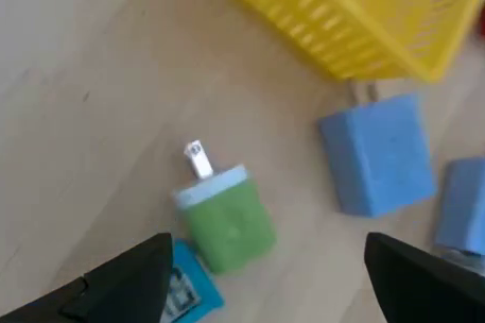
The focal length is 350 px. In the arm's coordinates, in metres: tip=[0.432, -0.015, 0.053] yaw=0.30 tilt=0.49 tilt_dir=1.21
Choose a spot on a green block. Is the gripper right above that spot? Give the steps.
Green block: at (225, 214)
Where the gripper would land: (233, 233)
Gap right in the image: about -0.005 m
Gap up in the image: about 0.009 m
Image right, in the arm's axes = (cos(yaw), sin(yaw)) = (cos(0.30), sin(0.30)) = (0.955, 0.296)
Image up, in the arm's axes = (-sin(yaw), cos(yaw)) = (-0.296, 0.955)
Move = gap right * image right + gap up * image up = -0.005 * (0.955, 0.296) + 0.009 * (-0.296, 0.955) = (-0.007, 0.007) m
Goal = tip + move = (0.432, -0.015) + (-0.007, 0.007) = (0.425, -0.008) m
Distance to move = sqrt((-0.007)^2 + 0.007^2) = 0.010 m
Lined up (within 0.02 m)? 0.010 < 0.02, so yes
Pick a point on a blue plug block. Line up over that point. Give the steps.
Blue plug block: at (374, 133)
Where the gripper would land: (233, 233)
Gap right in the image: about 0.069 m
Gap up in the image: about 0.048 m
Image right, in the arm's axes = (cos(yaw), sin(yaw)) = (cos(0.30), sin(0.30)) = (0.955, 0.296)
Image up, in the arm's axes = (-sin(yaw), cos(yaw)) = (-0.296, 0.955)
Move = gap right * image right + gap up * image up = 0.069 * (0.955, 0.296) + 0.048 * (-0.296, 0.955) = (0.052, 0.066) m
Goal = tip + move = (0.432, -0.015) + (0.052, 0.066) = (0.484, 0.051) m
Distance to move = sqrt(0.052^2 + 0.066^2) = 0.084 m
Already lined up (within 0.02 m)? 0.084 >= 0.02, so no
